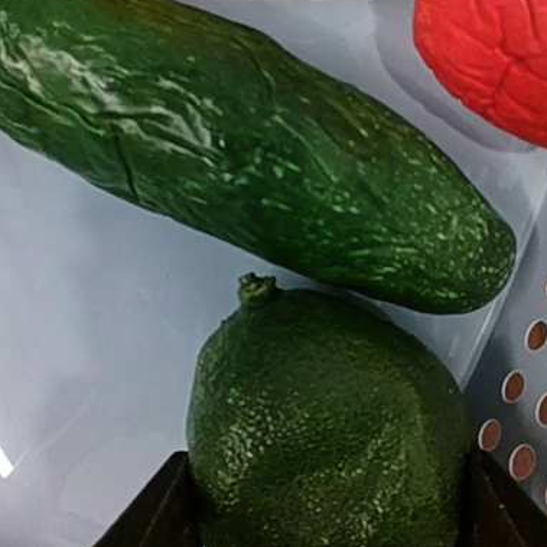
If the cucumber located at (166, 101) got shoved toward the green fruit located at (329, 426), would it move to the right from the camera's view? yes
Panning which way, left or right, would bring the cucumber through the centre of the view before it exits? left
